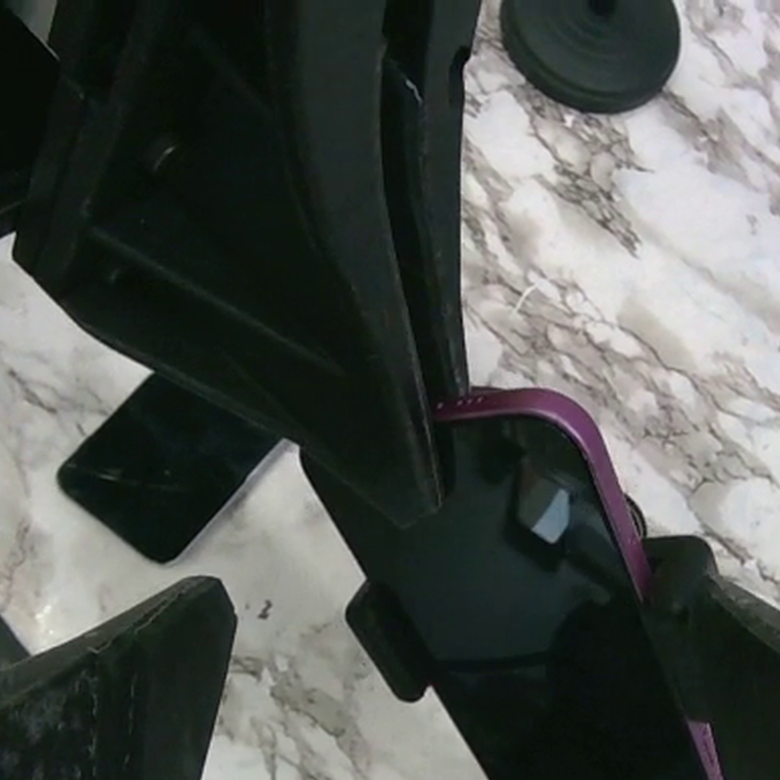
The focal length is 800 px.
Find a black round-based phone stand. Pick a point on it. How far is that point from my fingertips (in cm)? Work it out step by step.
Where the fingertips would meet: pixel (456, 595), depth ≈ 14.9 cm
Black round-based phone stand: pixel (599, 55), depth ≈ 46.0 cm
Forward = object depth − fingertip depth = 46.0 − 14.9 = 31.1 cm
Right of the fingertips ≈ 7.1 cm
Down from the fingertips ≈ -27.4 cm
Distance = √(forward² + right² + down²) = √(31.1² + 7.1² + (-27.4)²) = 42.1 cm
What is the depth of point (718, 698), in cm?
13.2
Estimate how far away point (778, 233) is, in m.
0.485
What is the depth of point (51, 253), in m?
0.127
